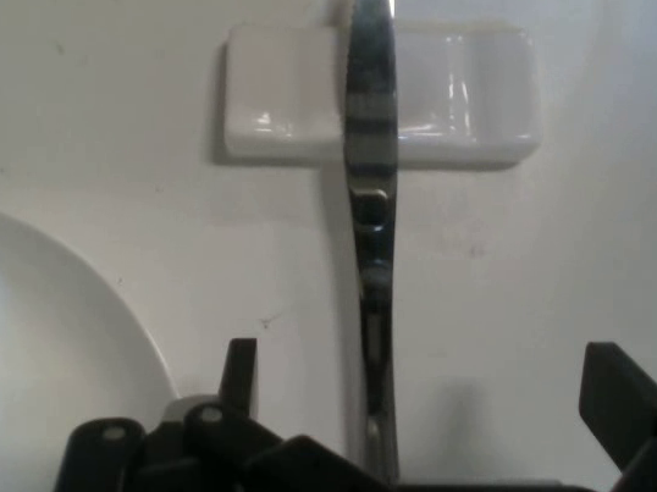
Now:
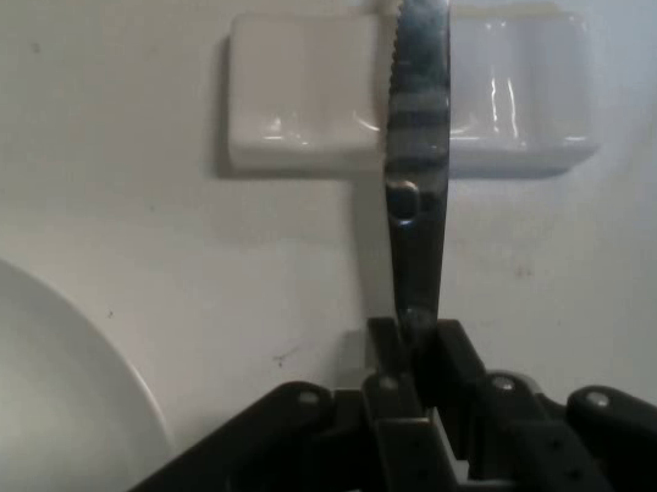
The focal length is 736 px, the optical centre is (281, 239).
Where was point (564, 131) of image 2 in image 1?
[511, 130]
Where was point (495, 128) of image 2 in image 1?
[451, 127]
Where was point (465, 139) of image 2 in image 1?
[425, 135]
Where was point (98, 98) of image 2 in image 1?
[111, 93]
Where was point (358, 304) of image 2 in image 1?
[330, 277]
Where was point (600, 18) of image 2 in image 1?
[547, 35]
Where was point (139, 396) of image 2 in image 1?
[144, 345]
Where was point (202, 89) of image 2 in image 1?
[201, 88]
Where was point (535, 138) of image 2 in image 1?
[485, 136]
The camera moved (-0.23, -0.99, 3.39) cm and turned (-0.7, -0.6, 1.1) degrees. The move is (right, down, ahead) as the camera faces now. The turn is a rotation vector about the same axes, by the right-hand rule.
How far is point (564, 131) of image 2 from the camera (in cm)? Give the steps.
In image 1: (511, 130)
Lens distortion: small
Corrected for the turn = (511, 130) rotated by (0.7, 0.6, -1.1) degrees = (518, 116)
Disparity in x = 518 − 564 = -46 px
Pixels from centre = 518 − 281 = 237 px
Depth = (focal length × move right − pixels from centre × move ahead) / disparity = (736 × (-0.23) − 237 × 3.39) / (-46) = (-169.28 − 803.43) / (-46) = -972.71 / (-46) = 21.1 cm
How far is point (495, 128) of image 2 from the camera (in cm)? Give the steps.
In image 1: (451, 127)
Lens distortion: small
Corrected for the turn = (451, 127) rotated by (0.7, 0.6, -1.1) degrees = (457, 114)
Disparity in x = 457 − 495 = -38 px
Pixels from centre = 457 − 281 = 176 px
Depth = (focal length × move right − pixels from centre × move ahead) / disparity = (736 × (-0.23) − 176 × 3.39) / (-38) = (-169.28 − 596.64) / (-38) = -765.92 / (-38) = 20.2 cm
